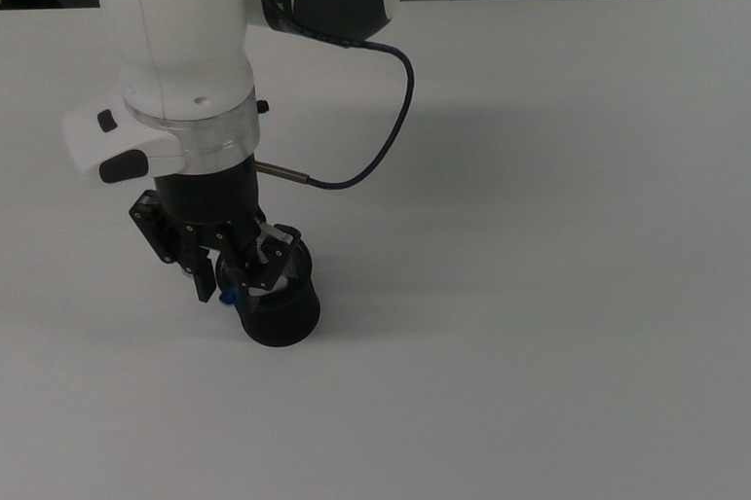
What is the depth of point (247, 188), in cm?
65.2
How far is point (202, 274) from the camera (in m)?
0.748
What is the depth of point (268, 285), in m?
0.721
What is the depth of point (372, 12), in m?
0.590
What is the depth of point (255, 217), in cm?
68.5
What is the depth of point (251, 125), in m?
0.611
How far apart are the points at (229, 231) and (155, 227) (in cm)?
7.2
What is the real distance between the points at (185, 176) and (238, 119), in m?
0.065
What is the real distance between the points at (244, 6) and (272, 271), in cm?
22.3
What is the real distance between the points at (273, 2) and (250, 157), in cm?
11.4
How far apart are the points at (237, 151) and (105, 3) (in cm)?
12.7
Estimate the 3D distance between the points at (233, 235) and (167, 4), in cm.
21.6
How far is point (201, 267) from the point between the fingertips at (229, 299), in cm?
4.3
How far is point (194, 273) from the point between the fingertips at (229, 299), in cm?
4.4
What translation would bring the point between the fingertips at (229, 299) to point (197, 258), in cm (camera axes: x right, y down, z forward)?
-1.3, -3.3, -5.2
